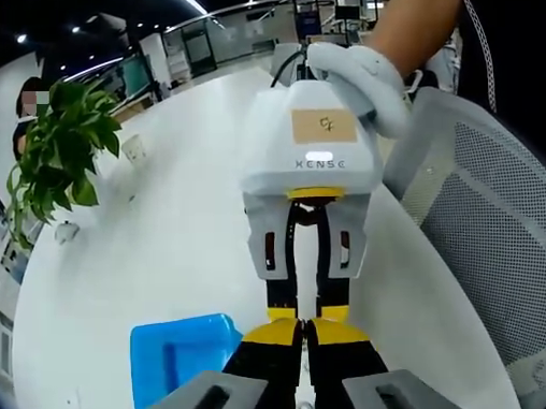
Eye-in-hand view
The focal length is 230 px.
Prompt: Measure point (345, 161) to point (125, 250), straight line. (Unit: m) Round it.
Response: about 0.41 meters

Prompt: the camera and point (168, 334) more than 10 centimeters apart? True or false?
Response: true

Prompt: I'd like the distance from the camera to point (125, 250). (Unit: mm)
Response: about 343 millimeters

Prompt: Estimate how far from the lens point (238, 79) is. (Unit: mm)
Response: about 1109 millimeters

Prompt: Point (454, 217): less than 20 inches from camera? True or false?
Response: true

